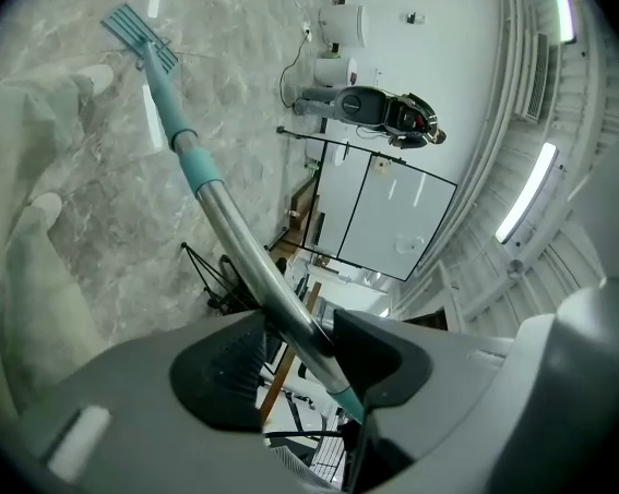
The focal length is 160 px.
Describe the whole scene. A gripper holds a silver and teal pole with a slotted teal head at its far end, above a glossy grey marbled floor. A person wearing a dark backpack stands near a white wall, close to a large black-framed panel. The room has a pale ceiling with bright strip lights, and the view is turned sideways.
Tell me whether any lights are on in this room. Yes, bright strip lights are on overhead.
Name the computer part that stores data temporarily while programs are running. RAM (random-access memory)
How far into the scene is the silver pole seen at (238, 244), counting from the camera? ~9.2 cm.
